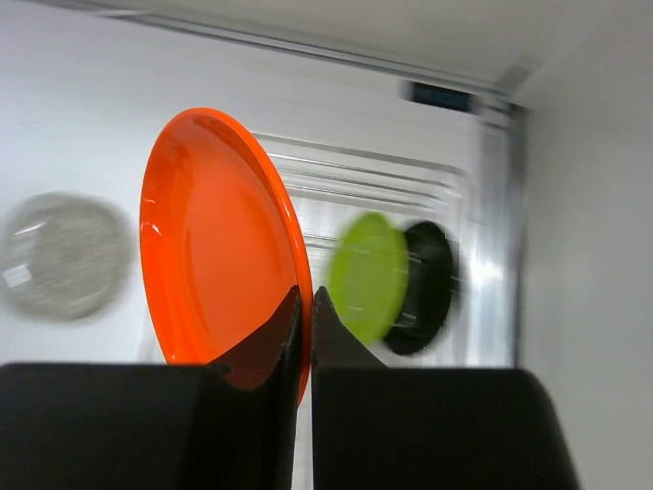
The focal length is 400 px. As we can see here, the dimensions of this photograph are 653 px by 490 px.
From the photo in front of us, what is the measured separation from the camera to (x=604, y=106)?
0.48 meters

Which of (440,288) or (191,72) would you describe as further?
(191,72)

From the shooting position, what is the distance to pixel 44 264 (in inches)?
18.20

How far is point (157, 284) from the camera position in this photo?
0.23 m

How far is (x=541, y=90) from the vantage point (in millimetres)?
580

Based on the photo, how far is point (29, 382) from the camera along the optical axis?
3.2 cm

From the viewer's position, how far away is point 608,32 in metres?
0.48

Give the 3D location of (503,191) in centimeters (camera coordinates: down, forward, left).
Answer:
(-8.9, 59.2, -26.3)

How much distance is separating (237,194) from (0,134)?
0.48 m

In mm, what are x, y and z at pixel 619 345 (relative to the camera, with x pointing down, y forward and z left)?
(97, 408, -303)

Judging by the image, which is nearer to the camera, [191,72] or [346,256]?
[346,256]

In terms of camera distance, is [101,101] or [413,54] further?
[413,54]

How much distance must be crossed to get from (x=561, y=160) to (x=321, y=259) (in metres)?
0.36

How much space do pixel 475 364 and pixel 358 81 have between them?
42.0 cm

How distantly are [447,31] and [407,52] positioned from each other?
0.209ft

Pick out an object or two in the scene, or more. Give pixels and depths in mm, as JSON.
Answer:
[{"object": "black plate", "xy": [429, 286], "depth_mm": 421}, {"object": "yellow-green plate", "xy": [368, 276], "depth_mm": 427}, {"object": "orange plate", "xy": [209, 240], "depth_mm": 205}]

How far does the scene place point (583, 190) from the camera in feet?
1.64

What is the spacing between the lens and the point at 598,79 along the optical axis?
49.8 cm
